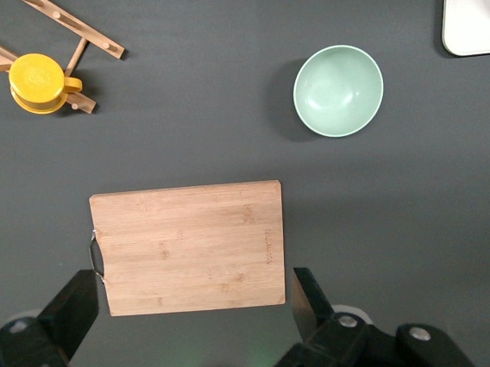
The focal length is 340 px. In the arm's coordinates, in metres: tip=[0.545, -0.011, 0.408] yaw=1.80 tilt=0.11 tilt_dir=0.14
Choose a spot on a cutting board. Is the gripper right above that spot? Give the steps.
Cutting board: at (197, 248)
Spot straight below the gripper: (212, 152)
Gap right in the image: about -0.030 m
Gap up in the image: about -0.170 m
Image right, in the arm's axes = (cos(yaw), sin(yaw)) = (cos(1.80), sin(1.80)) = (-0.227, 0.974)
Image up, in the arm's axes = (-sin(yaw), cos(yaw)) = (-0.974, -0.227)
Move = gap right * image right + gap up * image up = -0.030 * (-0.227, 0.974) + (-0.170) * (-0.974, -0.227) = (0.172, 0.009) m
Target = tip + move = (0.545, -0.011) + (0.172, 0.009) = (0.717, -0.002) m
Length of the move = sqrt(0.172^2 + 0.009^2) = 0.172 m
Lined up (within 0.02 m)? 0.172 >= 0.02, so no
